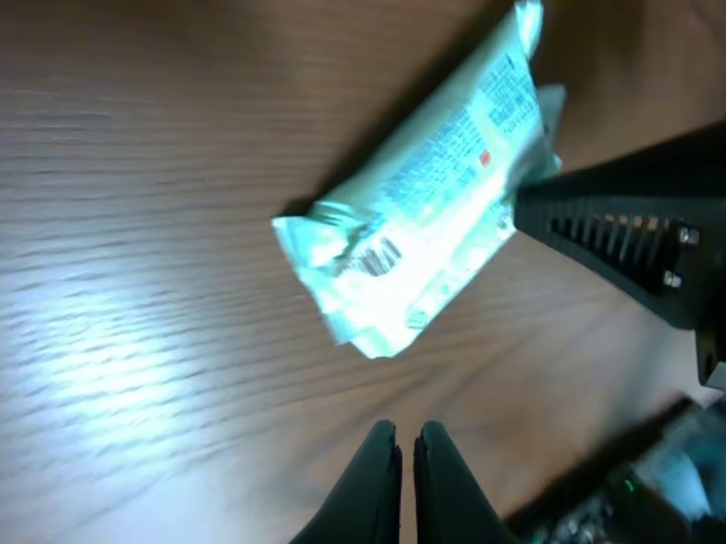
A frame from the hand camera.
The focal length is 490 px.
point-to-point distance the spot at (289, 322)–the small barcode seen at (377, 257): 4.6 cm
point-to-point distance the spot at (389, 47)–the spot at (61, 49): 9.5 cm
point-to-point distance the spot at (666, 277)–the spot at (256, 144): 15.0 cm
point-to-point distance the spot at (669, 309)–the spot at (433, 212): 9.6 cm
the small barcode seen at (377, 257) distance from lens: 17.2 cm
